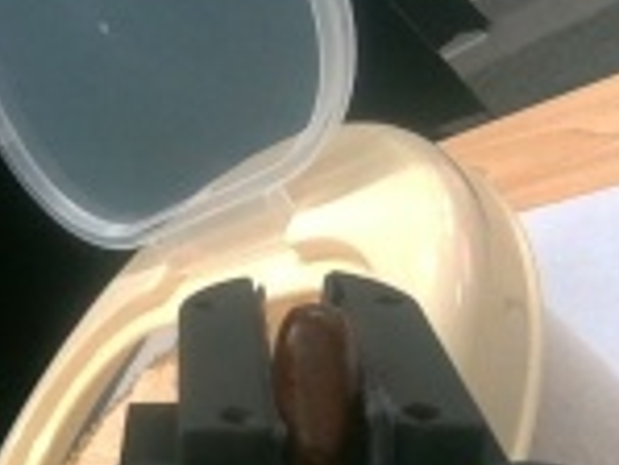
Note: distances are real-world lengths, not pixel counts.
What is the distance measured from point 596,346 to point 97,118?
20.1cm

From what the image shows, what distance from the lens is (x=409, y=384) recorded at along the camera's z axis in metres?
0.086

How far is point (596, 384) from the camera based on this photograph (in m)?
0.213

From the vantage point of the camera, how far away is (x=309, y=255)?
0.731ft

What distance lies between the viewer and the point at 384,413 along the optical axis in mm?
81

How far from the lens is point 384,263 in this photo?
0.196 meters

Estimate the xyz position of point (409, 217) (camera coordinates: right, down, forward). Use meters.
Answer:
(0.021, -0.003, 0.197)

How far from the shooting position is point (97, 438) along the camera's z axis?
0.913 feet

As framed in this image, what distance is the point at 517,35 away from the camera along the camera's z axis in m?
2.126

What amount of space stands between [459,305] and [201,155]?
10.9 cm

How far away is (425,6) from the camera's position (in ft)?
6.920

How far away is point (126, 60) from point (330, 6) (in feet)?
0.267

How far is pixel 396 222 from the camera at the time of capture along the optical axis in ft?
0.654

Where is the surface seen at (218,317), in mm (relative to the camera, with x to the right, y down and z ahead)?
(-11, 10, 104)

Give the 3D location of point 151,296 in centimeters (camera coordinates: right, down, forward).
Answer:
(-5.0, 2.0, 28.0)

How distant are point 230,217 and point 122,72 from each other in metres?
0.052
